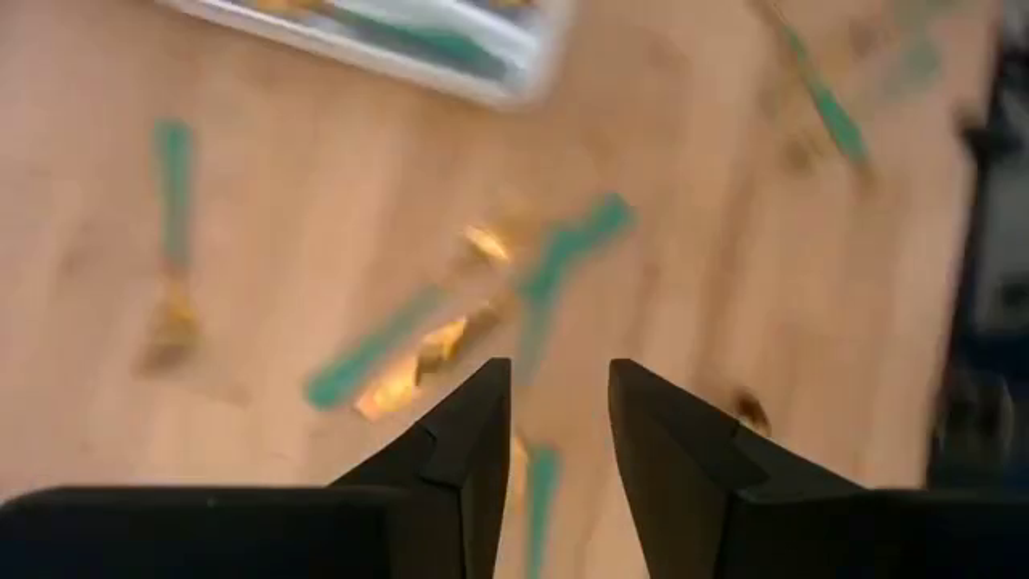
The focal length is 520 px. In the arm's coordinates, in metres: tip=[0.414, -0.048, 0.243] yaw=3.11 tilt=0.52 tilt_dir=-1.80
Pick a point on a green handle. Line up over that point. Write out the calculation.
Green handle: at (172, 129)
Where the gripper would land: (495, 381)
Gap right in the picture ≈ -0.219 m
Gap up in the picture ≈ 0.168 m
Picture right, in the arm's axes = (cos(yaw), sin(yaw)) = (cos(3.11), sin(3.11)) = (-1.000, 0.032)
Picture up, in the arm's axes = (-sin(yaw), cos(yaw)) = (-0.032, -1.000)
Move = gap right × picture right + gap up × picture up = -0.219 × (-1.000, 0.032) + 0.168 × (-0.032, -1.000) = (0.214, -0.175) m
New position = tip + move = (0.414, -0.048) + (0.214, -0.175) = (0.628, -0.223) m
Length of the move = √(0.214² + (-0.175)²) = 0.276 m
Lined up to begin with (within 0.02 m)? 0.276 ≥ 0.02, so no
